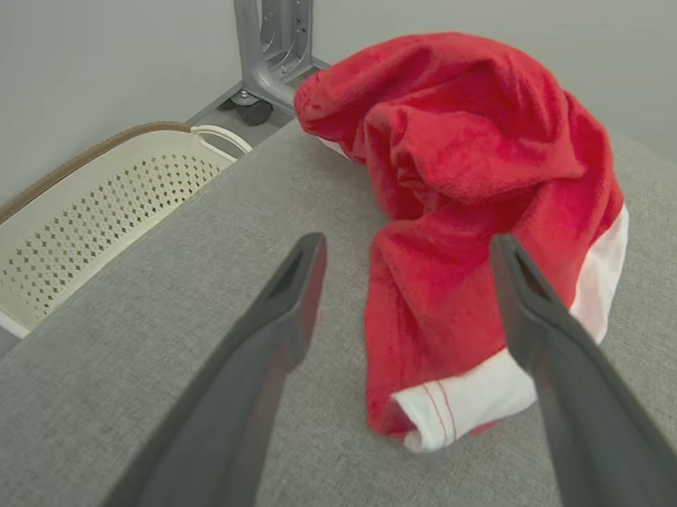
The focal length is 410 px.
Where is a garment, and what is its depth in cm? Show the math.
Pixel: (463, 210)
Edge pixels: (431, 33), (519, 411)
Size in the image = sqrt((519 - 431)^2 + (411 - 33)^2) = 388 px
Physical size ≈ 15.7 cm
Distance = focal length * physical size / size in the image = 410 * 15.7 / 388 = 16.6 cm
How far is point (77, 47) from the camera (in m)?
0.426
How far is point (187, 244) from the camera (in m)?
0.222
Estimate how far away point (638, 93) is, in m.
0.595
